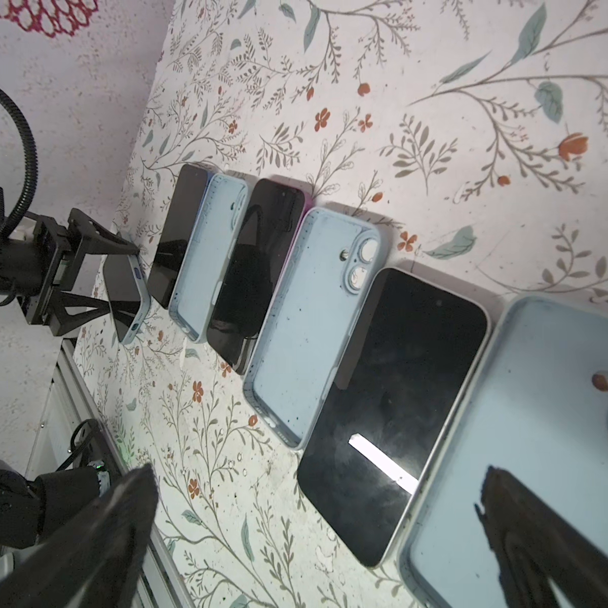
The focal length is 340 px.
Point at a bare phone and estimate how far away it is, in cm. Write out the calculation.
Position in the image: (395, 411)
Edge pixels: (330, 526), (439, 288)
Size in pixels = √((439 − 330)² + (526 − 288)²) = 262 px
True size ≈ 14.4 cm
Distance from the camera = focal length × true size ÷ size in pixels = 340 × 14.4 ÷ 262 = 18.7 cm
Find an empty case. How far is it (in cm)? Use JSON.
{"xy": [564, 437], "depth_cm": 14.4}
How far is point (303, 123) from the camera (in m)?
0.28
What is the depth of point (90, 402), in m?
0.47
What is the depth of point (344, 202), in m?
0.24
